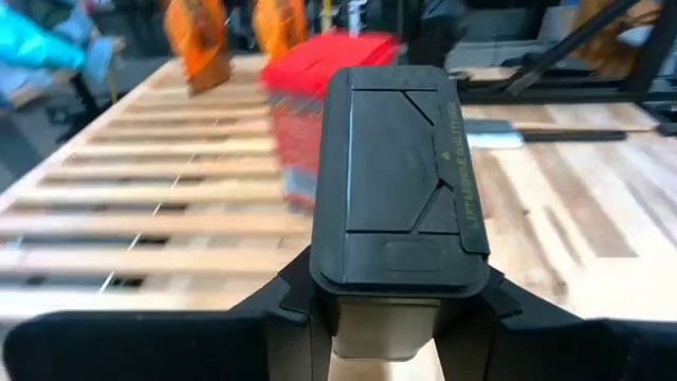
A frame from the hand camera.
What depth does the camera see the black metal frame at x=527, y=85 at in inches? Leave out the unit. 24.5
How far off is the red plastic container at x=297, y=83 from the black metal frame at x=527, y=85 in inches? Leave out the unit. 24.4
